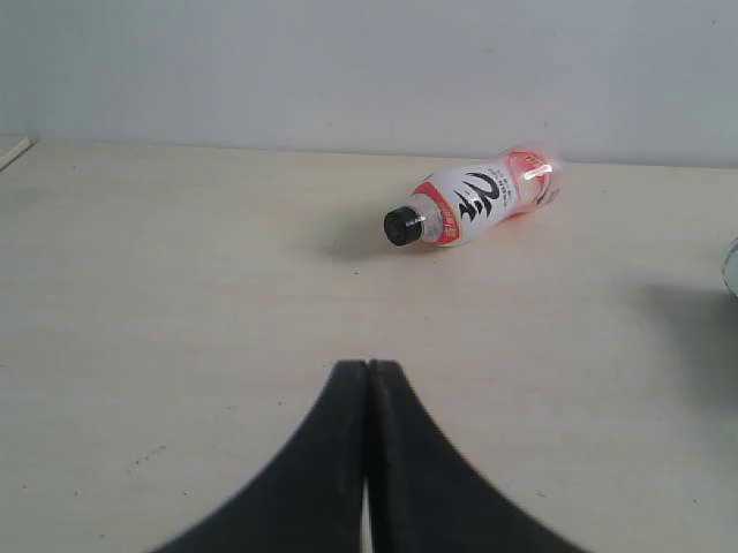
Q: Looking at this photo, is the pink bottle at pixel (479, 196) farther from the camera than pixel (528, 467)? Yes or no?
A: yes
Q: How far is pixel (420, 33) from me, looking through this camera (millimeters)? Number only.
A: 622
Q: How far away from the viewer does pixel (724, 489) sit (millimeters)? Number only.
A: 314
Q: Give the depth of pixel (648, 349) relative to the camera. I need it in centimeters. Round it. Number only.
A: 41
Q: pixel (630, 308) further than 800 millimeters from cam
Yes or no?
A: no
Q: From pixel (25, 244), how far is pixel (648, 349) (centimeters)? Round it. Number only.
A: 50
